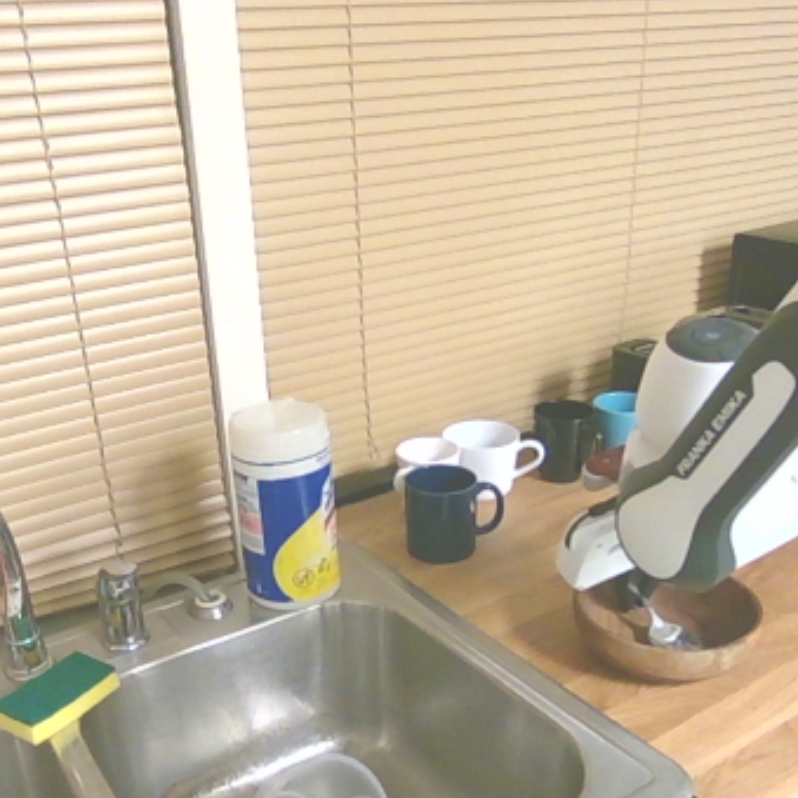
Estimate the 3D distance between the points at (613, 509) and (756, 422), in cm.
25.1
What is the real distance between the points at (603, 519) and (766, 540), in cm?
17.4
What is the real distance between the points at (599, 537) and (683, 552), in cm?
16.3
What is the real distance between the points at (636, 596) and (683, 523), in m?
0.308
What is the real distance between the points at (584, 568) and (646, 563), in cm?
15.3
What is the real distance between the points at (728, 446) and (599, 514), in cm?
22.3
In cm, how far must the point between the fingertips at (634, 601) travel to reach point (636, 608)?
1.5
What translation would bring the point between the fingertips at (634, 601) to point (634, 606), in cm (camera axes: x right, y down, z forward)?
-0.6, 0.2, -1.7
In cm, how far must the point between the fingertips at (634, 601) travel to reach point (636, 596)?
3.4
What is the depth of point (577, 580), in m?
0.841
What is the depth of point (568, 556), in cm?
84.0
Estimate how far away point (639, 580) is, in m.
0.904
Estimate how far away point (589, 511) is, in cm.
80.5
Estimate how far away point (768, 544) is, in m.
0.658
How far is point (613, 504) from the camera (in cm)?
80.9
